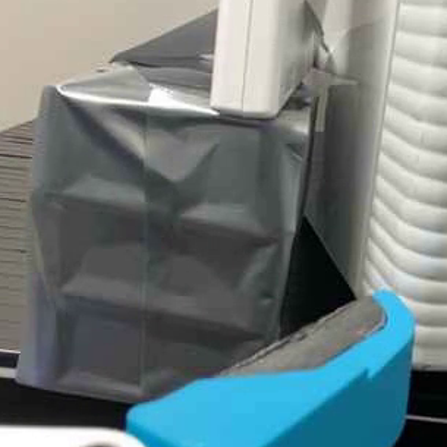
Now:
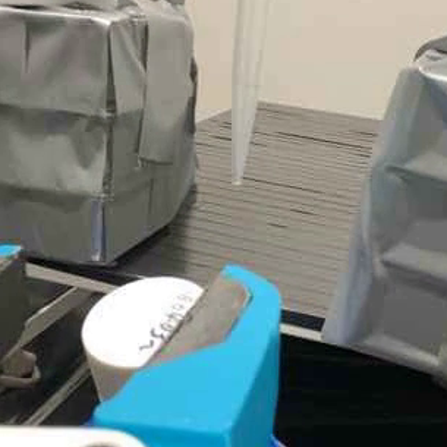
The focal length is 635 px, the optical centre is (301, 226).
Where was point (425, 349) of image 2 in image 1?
[126, 380]
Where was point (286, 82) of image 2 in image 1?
hidden
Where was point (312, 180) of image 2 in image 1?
hidden
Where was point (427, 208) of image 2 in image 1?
[97, 235]
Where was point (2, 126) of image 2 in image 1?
out of view
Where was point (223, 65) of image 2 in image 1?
[19, 73]
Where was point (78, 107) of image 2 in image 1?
out of view
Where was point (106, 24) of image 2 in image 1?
out of view
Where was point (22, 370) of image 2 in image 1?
out of view
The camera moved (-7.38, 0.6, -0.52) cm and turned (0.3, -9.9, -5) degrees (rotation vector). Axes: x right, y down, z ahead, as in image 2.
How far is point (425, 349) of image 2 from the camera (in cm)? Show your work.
Same point in image 1: (126, 380)
Lens distortion: small
Corrected for the turn = (126, 380) rotated by (-0.3, 9.9, 5) degrees = (227, 368)
Parallax in x = 227 − 425 = -198 px
Pixels from centre = 227 − 301 = -74 px
Depth = (focal length × move right − pixels from centre × move ahead) ÷ parallax = (635 × (-7.38) − (-74) × (-0.52)) ÷ (-198) = (-4686.3 − 38.48) ÷ (-198) = -4724.78 ÷ (-198) = 23.9 cm
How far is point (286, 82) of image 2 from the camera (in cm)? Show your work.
Same point in image 1: hidden, so can't triangulate
Depth by eye ≈ 73.1 cm
